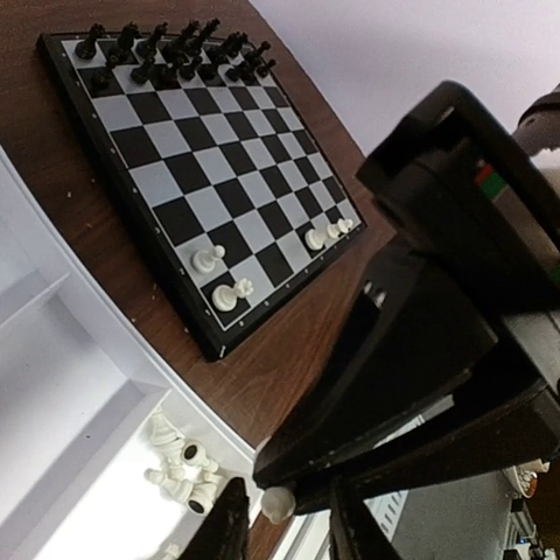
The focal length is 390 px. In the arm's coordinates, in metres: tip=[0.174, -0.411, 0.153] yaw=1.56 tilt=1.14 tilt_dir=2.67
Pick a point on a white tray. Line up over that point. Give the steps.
White tray: pixel (34, 385)
Where the gripper would land: (268, 494)
Offset right in the image: about -0.050 m
Offset up in the image: about 0.041 m
Image right, in the arm's axes = (cos(yaw), sin(yaw)) = (cos(1.56), sin(1.56)) = (0.011, 1.000)
Image up, in the arm's axes = (-sin(yaw), cos(yaw)) = (-1.000, 0.011)
Move = offset right * image right + offset up * image up = -0.050 * (0.011, 1.000) + 0.041 * (-1.000, 0.011) = (-0.042, -0.050) m
New position = tip + move = (0.174, -0.411) + (-0.042, -0.050) = (0.132, -0.461) m
Distance to move = sqrt((-0.042)^2 + (-0.050)^2) = 0.065 m
Lined up to begin with (within 0.02 m)? 0.065 >= 0.02, so no
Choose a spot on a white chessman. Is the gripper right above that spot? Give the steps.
White chessman: pixel (179, 490)
Where the gripper would land: (268, 494)
Offset right in the image: about 0.040 m, after correcting for the viewing angle (in raw pixels, the point is left of the landing spot)
Offset up in the image: about -0.001 m
Image right, in the arm's axes = (cos(yaw), sin(yaw)) = (cos(1.56), sin(1.56)) = (0.011, 1.000)
Image up, in the arm's axes = (-sin(yaw), cos(yaw)) = (-1.000, 0.011)
Move = offset right * image right + offset up * image up = 0.040 * (0.011, 1.000) + (-0.001) * (-1.000, 0.011) = (0.001, 0.040) m
New position = tip + move = (0.174, -0.411) + (0.001, 0.040) = (0.175, -0.371) m
Distance to move = sqrt(0.001^2 + 0.040^2) = 0.040 m
Lined up (within 0.02 m)? 0.040 >= 0.02, so no
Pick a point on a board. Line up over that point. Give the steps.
Board: pixel (208, 163)
Where the gripper would land: (268, 494)
Offset right in the image: about 0.021 m, after correcting for the viewing angle (in raw pixels, the point is left of the landing spot)
Offset up in the image: about 0.235 m
Image right, in the arm's axes = (cos(yaw), sin(yaw)) = (cos(1.56), sin(1.56)) = (0.011, 1.000)
Image up, in the arm's axes = (-sin(yaw), cos(yaw)) = (-1.000, 0.011)
Move = offset right * image right + offset up * image up = 0.021 * (0.011, 1.000) + 0.235 * (-1.000, 0.011) = (-0.235, 0.024) m
New position = tip + move = (0.174, -0.411) + (-0.235, 0.024) = (-0.061, -0.387) m
Distance to move = sqrt((-0.235)^2 + 0.024^2) = 0.236 m
Lined up to begin with (within 0.02 m)? 0.236 >= 0.02, so no
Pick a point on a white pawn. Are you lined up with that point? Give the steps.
White pawn: pixel (204, 259)
Where the gripper would land: (268, 494)
Offset right in the image: about 0.031 m, after correcting for the viewing angle (in raw pixels, the point is left of the landing spot)
Offset up in the image: about 0.145 m
Image right, in the arm's axes = (cos(yaw), sin(yaw)) = (cos(1.56), sin(1.56)) = (0.011, 1.000)
Image up, in the arm's axes = (-sin(yaw), cos(yaw)) = (-1.000, 0.011)
Move = offset right * image right + offset up * image up = 0.031 * (0.011, 1.000) + 0.145 * (-1.000, 0.011) = (-0.145, 0.033) m
New position = tip + move = (0.174, -0.411) + (-0.145, 0.033) = (0.029, -0.378) m
Distance to move = sqrt((-0.145)^2 + 0.033^2) = 0.149 m
Lined up (within 0.02 m)? 0.149 >= 0.02, so no
